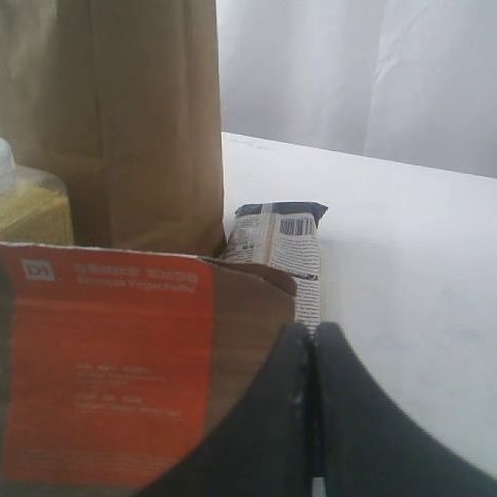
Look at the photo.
> Which way, right or left in the camera's view, would the bottle located at (4, 192) move if kicked on the side turned toward the packet located at (282, 243)?
left
> Suppose a person claims the packet located at (282, 243) is closer to the lens than the bottle located at (4, 192). Is that person wrong or right?
wrong
> If you convert top-origin pixel y to y-up coordinates using y' = height - y, which has the smaller y', the bottle located at (4, 192) or the pouch located at (108, 373)?
the pouch
> If rows were numbered upward starting from the bottom edge, which of the pouch located at (108, 373) or the packet located at (282, 243) would be in a lower-numbered row?
the pouch
> Would the bottle located at (4, 192) need a longer hook than the pouch located at (108, 373) to pull it in to the camera?
yes
> Say someone nudges the bag located at (137, 115) straight toward the middle of the picture. Would it slide left or right?
right
